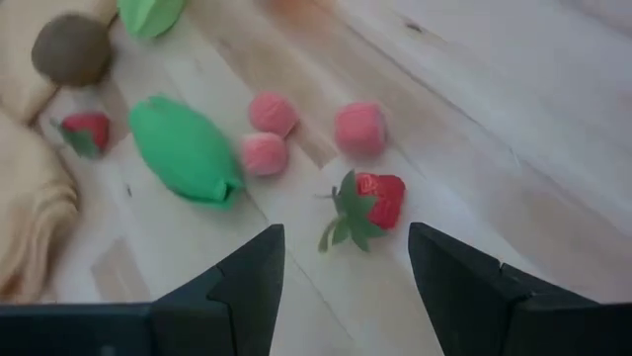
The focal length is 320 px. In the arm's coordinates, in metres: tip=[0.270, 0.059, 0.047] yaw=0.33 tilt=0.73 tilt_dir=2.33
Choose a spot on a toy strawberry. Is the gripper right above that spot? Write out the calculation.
Toy strawberry: pixel (370, 202)
Going straight down, the gripper lands at: (380, 249)
Error right in the image ≈ 0.000 m
Error up in the image ≈ 0.020 m
Image right, in the arm's axes = (cos(yaw), sin(yaw)) = (cos(0.33), sin(0.33)) = (0.946, 0.324)
Image up, in the arm's axes = (-sin(yaw), cos(yaw)) = (-0.324, 0.946)
Move = error right × image right + error up × image up = 0.000 × (0.946, 0.324) + 0.020 × (-0.324, 0.946) = (-0.006, 0.019) m
New position = tip + move = (0.270, 0.059) + (-0.006, 0.019) = (0.264, 0.078) m
Length of the move = √((-0.006)² + 0.019²) = 0.01992 m
Lined up (within 0.02 m)? 0.01992 < 0.02, so yes
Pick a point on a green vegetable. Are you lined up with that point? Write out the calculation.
Green vegetable: pixel (183, 148)
Going straight down, the gripper lands at: (380, 249)
Error right in the image ≈ -0.104 m
Error up in the image ≈ 0.057 m
Image right, in the arm's axes = (cos(yaw), sin(yaw)) = (cos(0.33), sin(0.33)) = (0.946, 0.324)
Image up, in the arm's axes = (-sin(yaw), cos(yaw)) = (-0.324, 0.946)
Move = error right × image right + error up × image up = -0.104 × (0.946, 0.324) + 0.057 × (-0.324, 0.946) = (-0.117, 0.020) m
New position = tip + move = (0.270, 0.059) + (-0.117, 0.020) = (0.153, 0.079) m
Length of the move = √((-0.117)² + 0.020²) = 0.119 m
Lined up (within 0.02 m)? 0.119 ≥ 0.02, so no
